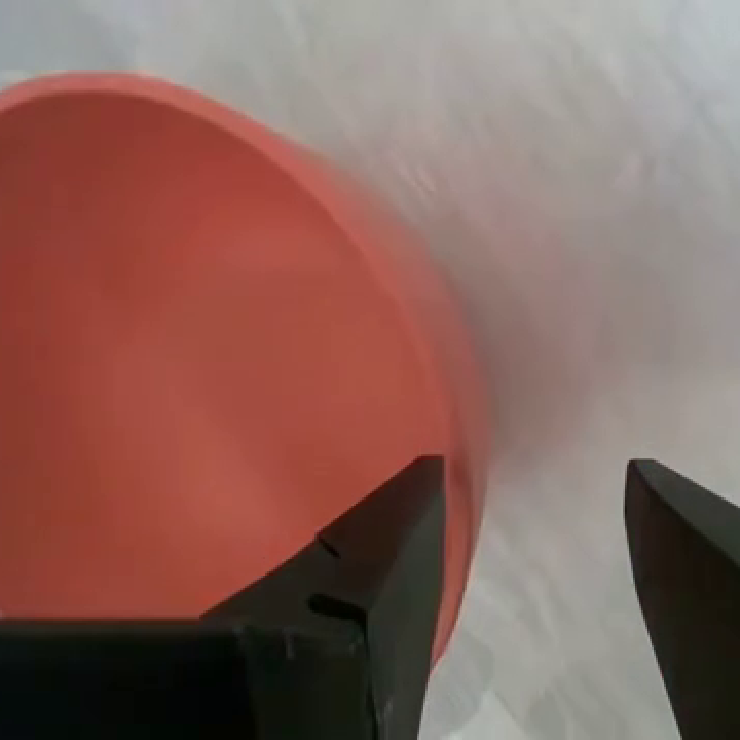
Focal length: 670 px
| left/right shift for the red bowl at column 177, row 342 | 9.6 cm left. |
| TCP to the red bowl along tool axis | 8.7 cm. |
